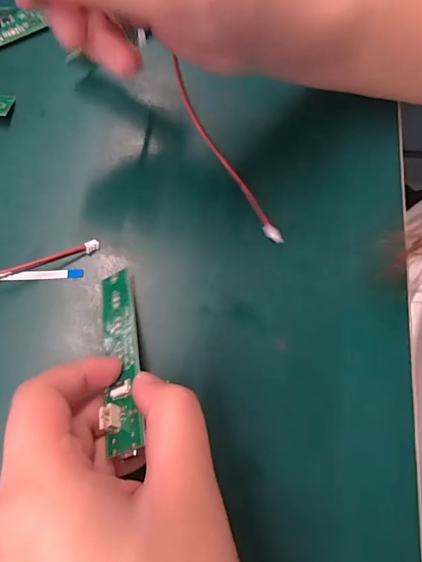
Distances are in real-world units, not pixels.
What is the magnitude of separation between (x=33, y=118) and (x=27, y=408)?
17.9cm

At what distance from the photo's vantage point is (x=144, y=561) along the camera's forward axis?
0.369 ft

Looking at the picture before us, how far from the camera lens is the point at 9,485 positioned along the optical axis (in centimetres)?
11.3

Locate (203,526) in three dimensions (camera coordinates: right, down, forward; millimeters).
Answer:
(-3, 67, 124)

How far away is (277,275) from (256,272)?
0.037 ft

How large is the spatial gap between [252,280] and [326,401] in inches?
2.64

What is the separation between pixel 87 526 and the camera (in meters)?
0.11

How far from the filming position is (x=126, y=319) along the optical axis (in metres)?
0.19

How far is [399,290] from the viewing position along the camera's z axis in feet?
0.75

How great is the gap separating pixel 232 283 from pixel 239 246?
24 millimetres

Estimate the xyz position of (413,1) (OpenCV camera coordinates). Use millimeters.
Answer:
(100, -139, 196)

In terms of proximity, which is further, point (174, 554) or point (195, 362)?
point (195, 362)

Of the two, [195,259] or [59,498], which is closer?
[59,498]

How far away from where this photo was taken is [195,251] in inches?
8.87

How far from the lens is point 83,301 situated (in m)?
0.21

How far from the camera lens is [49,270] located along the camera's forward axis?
207mm

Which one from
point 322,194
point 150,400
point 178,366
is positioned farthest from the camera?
point 322,194

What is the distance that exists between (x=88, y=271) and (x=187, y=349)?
65 millimetres

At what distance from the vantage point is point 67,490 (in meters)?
0.11

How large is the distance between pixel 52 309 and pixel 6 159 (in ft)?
0.32

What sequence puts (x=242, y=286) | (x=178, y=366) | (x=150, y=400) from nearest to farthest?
(x=150, y=400)
(x=178, y=366)
(x=242, y=286)

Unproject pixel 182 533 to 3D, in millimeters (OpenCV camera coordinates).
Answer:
(-8, 67, 120)
